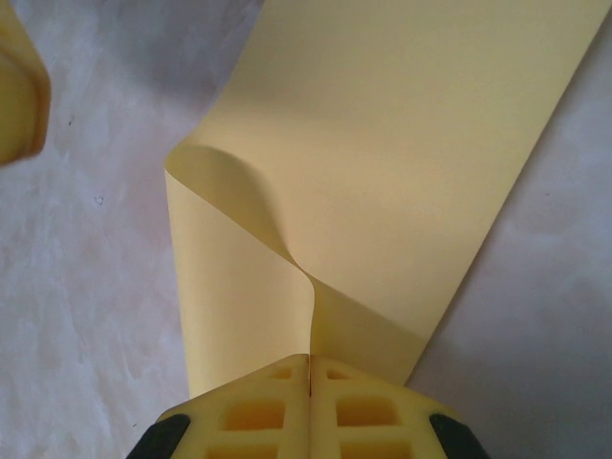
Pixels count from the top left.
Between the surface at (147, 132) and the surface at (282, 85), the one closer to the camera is the surface at (282, 85).
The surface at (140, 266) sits 14.2 cm from the camera.
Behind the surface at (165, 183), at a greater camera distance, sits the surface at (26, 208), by 6.4 cm.
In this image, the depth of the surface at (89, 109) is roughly 18.2 cm.
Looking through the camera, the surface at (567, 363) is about 6.9 cm away.
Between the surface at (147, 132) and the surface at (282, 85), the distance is 6.8 cm.
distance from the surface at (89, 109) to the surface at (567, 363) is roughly 20.9 cm
